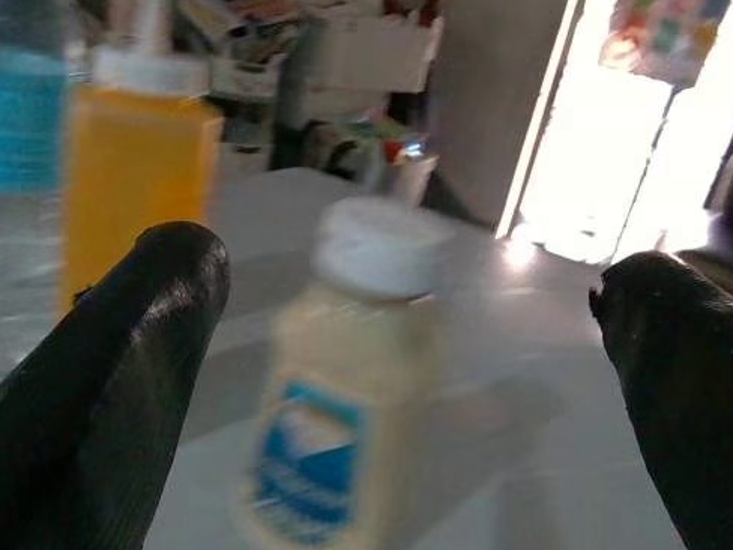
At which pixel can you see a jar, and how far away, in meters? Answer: 344,388, 0.195 m
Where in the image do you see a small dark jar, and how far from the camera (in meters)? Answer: Not in view
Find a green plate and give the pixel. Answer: No green plate in view
